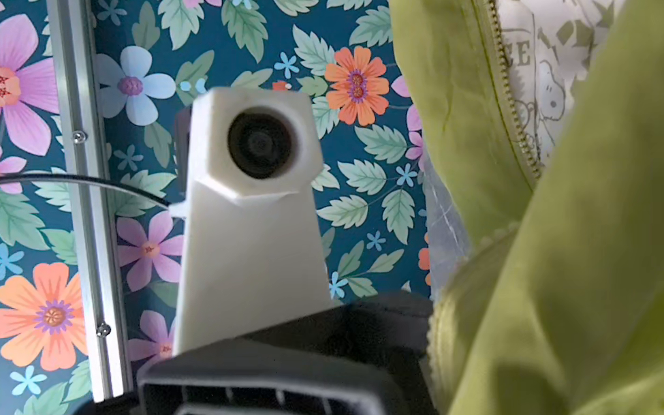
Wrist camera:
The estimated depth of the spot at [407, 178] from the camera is 689 mm.
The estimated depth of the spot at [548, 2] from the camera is 157 mm.
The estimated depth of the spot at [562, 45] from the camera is 147 mm.
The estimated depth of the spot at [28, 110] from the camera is 638 mm.
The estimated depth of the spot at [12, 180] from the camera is 600 mm.
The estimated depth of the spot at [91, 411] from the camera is 146 mm.
